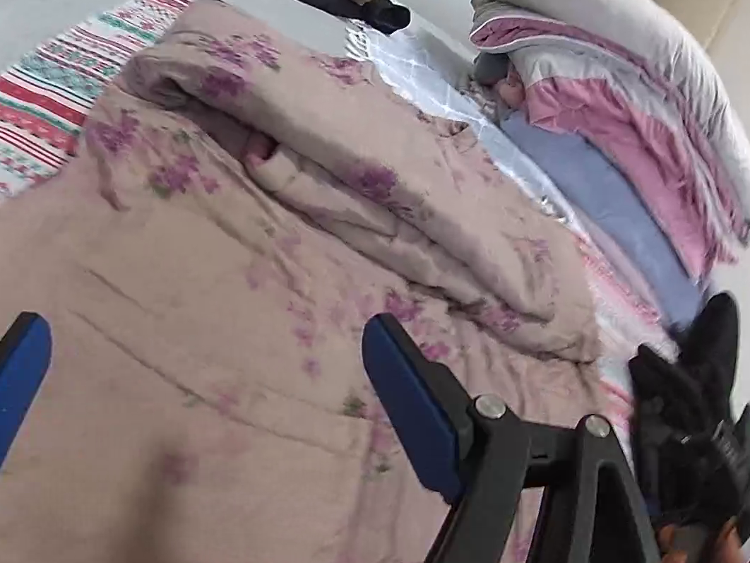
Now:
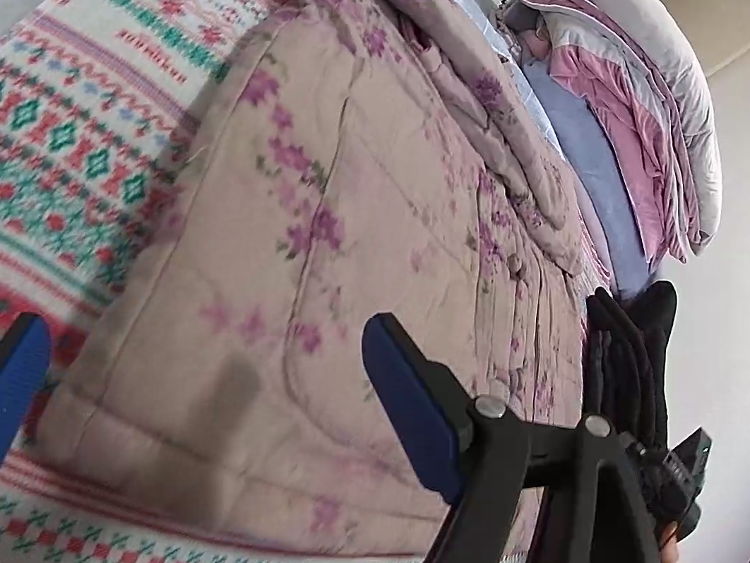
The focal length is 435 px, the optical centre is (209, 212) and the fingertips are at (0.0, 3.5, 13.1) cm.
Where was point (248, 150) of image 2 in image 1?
out of view
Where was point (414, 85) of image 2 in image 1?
[237, 216]
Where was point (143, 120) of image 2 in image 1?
out of view
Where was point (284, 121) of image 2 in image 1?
out of view
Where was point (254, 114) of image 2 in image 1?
out of view
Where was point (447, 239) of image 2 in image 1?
[288, 419]
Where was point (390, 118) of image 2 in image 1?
[167, 277]
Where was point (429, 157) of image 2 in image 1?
[257, 311]
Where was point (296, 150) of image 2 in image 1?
out of view
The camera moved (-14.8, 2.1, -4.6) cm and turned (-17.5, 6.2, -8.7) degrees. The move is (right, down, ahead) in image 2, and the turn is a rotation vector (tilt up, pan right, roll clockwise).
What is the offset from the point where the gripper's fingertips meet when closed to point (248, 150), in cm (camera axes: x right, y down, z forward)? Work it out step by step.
Same point in image 1: out of view, so can't triangulate
Depth by eye ≈ 16.8 cm
Right of the camera = (x − centre x) × depth / focal length = (248 − 209) × 16.8 / 435 = 1.5 cm
Down from the camera = (y − centre y) × depth / focal length = (150 − 212) × 16.8 / 435 = -2.4 cm
From the fingertips = (right, down, depth) − fingertips = (1.5, -2.4, 16.8) − (0.0, 3.5, 13.1) = (1.5, -5.9, 3.7) cm
Between the fingers? no
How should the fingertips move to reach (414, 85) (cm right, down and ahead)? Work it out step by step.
Same point in image 1: (237, 216)
Lens distortion: too large to triangulate
Depth by eye ≈ 27.1 cm
Right of the camera ≈ 14.4 cm
Down from the camera ≈ -8.9 cm
From the fingertips = (right, down, depth) − fingertips = (14.4, -8.9, 27.1) − (0.0, 3.5, 13.1) = (14.4, -12.4, 14.0) cm
Between the fingers? no
